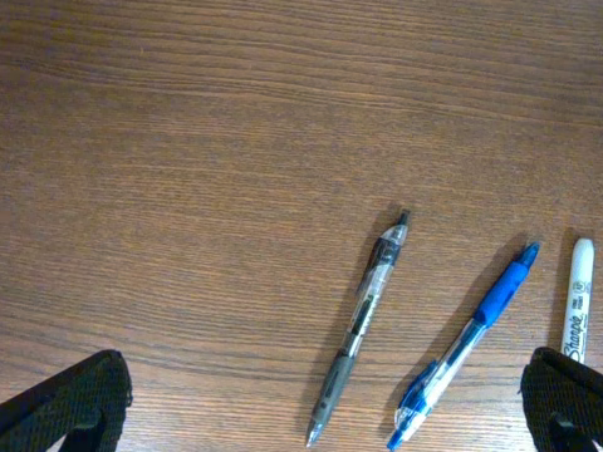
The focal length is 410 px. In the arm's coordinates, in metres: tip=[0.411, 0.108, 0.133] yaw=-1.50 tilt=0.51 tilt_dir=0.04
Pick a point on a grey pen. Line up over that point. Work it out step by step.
Grey pen: at (383, 259)
Where the gripper would land: (326, 298)
Gap right in the picture: about 0.033 m
Gap up in the picture: about 0.024 m
Picture right, in the arm's axes = (cos(yaw), sin(yaw)) = (cos(-1.50), sin(-1.50)) = (0.071, -0.997)
Picture up, in the arm's axes = (-sin(yaw), cos(yaw)) = (0.997, 0.071)
Move = gap right * picture right + gap up * picture up = 0.033 * (0.071, -0.997) + 0.024 * (0.997, 0.071) = (0.026, -0.031) m
Goal = tip + move = (0.411, 0.108) + (0.026, -0.031) = (0.437, 0.077) m
Length of the move = sqrt(0.026^2 + (-0.031)^2) = 0.040 m
Lined up before moving (within 0.02 m)? 0.040 >= 0.02, so no
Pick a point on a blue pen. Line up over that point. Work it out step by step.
Blue pen: at (425, 391)
Where the gripper would land: (326, 298)
Gap right in the picture: about 0.057 m
Gap up in the picture: about -0.051 m
Picture right, in the arm's axes = (cos(yaw), sin(yaw)) = (cos(-1.50), sin(-1.50)) = (0.071, -0.997)
Picture up, in the arm's axes = (-sin(yaw), cos(yaw)) = (0.997, 0.071)
Move = gap right * picture right + gap up * picture up = 0.057 * (0.071, -0.997) + (-0.051) * (0.997, 0.071) = (-0.047, -0.060) m
Goal = tip + move = (0.411, 0.108) + (-0.047, -0.060) = (0.364, 0.048) m
Length of the move = sqrt((-0.047)^2 + (-0.060)^2) = 0.076 m
Lined up before moving (within 0.02 m)? 0.076 >= 0.02, so no
